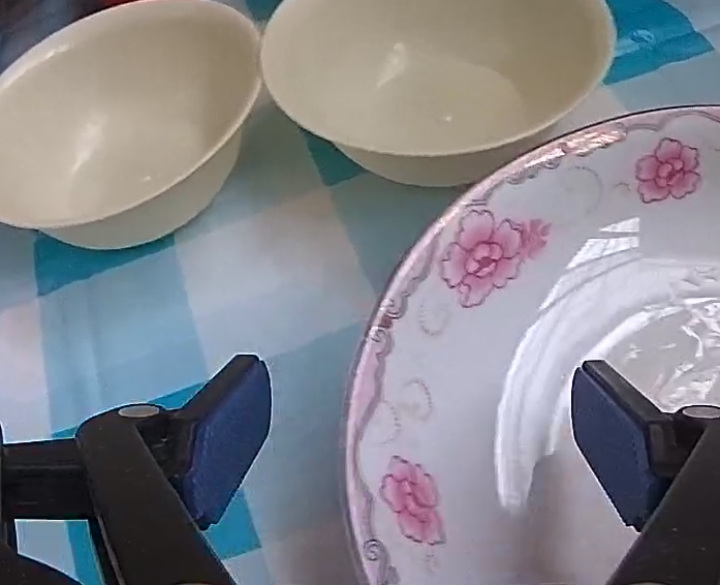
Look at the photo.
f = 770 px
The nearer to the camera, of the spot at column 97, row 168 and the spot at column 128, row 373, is the spot at column 128, row 373.
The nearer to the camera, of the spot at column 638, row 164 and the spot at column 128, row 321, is the spot at column 638, row 164.
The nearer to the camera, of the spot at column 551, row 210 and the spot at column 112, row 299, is the spot at column 551, row 210.
